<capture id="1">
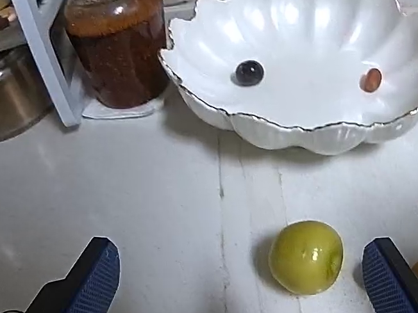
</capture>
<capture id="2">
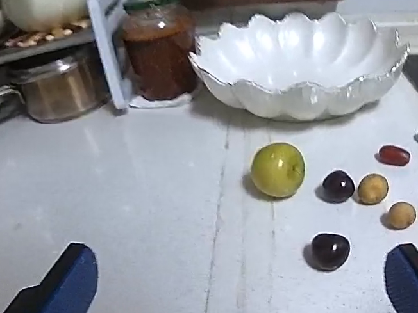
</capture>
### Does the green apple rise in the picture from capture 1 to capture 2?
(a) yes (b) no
(a)

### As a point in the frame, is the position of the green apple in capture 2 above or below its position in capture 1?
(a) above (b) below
(a)

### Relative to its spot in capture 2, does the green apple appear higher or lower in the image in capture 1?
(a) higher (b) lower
(b)

